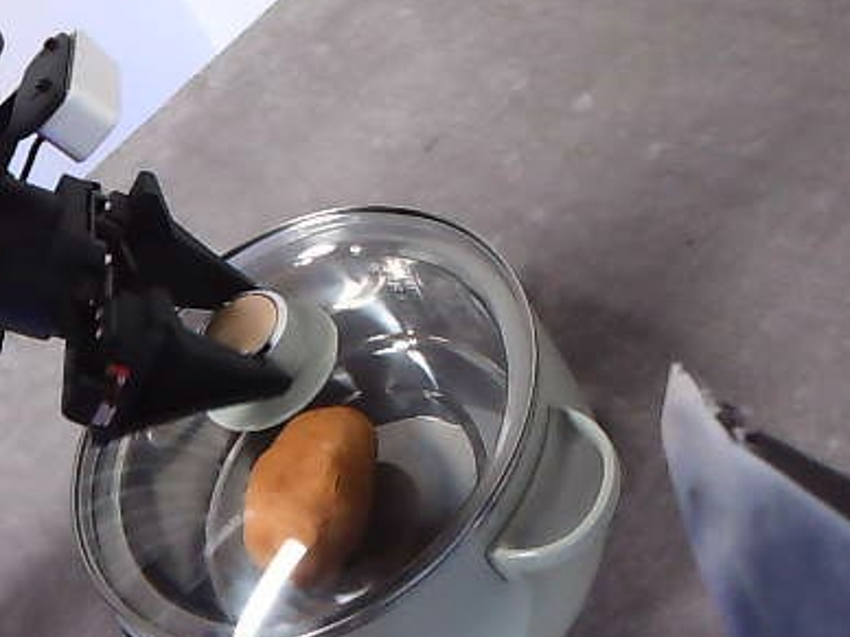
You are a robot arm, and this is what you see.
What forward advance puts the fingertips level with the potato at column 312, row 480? Something like 0.283 m.
